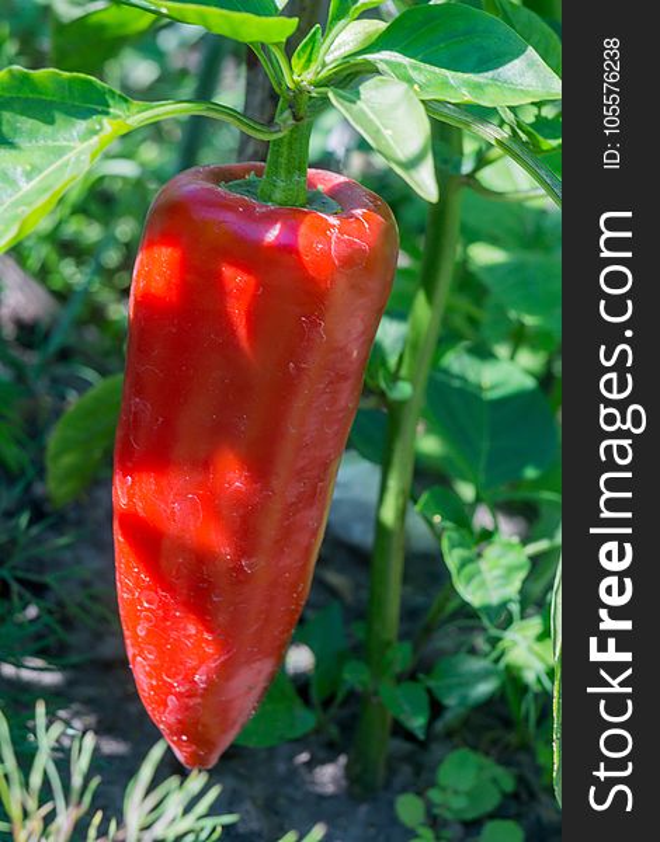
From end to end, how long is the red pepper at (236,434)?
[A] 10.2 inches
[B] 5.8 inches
B
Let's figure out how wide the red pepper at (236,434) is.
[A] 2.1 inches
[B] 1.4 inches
A
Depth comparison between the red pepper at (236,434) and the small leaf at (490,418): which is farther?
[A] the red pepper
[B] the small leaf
B
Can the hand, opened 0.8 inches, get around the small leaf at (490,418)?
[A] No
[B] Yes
A
